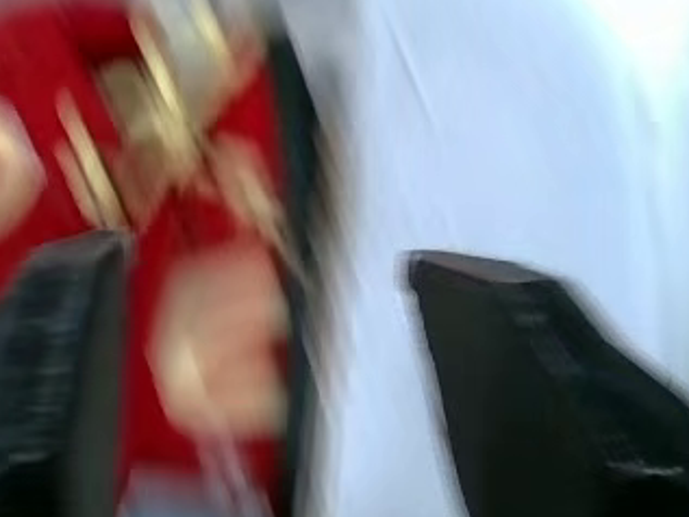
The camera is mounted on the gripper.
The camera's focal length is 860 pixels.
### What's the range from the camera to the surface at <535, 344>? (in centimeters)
8.0 centimeters

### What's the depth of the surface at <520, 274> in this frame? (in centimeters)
9.2 centimeters

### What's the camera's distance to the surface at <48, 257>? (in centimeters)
8.3 centimeters

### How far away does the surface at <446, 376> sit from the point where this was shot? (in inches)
3.8 inches

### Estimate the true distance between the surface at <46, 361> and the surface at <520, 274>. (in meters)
0.049 meters

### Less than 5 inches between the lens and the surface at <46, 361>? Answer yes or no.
yes

